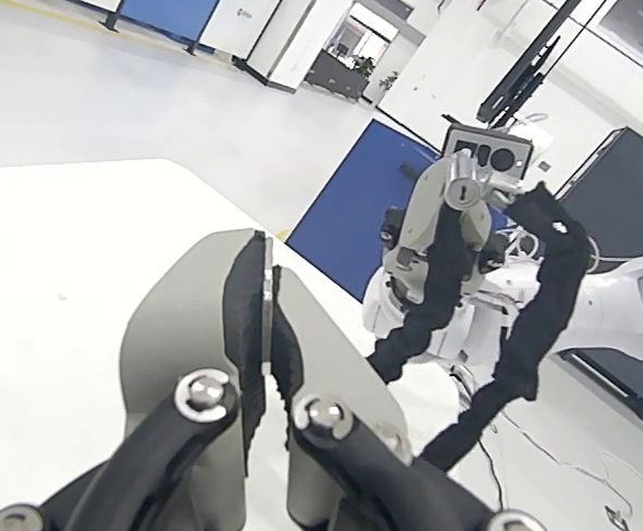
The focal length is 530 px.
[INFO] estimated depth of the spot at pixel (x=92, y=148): 2.23 meters.
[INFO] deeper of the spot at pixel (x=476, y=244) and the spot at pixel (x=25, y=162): The spot at pixel (x=25, y=162).
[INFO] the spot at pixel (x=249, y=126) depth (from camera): 4.42 meters.
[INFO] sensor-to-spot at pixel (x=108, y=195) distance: 0.62 meters.
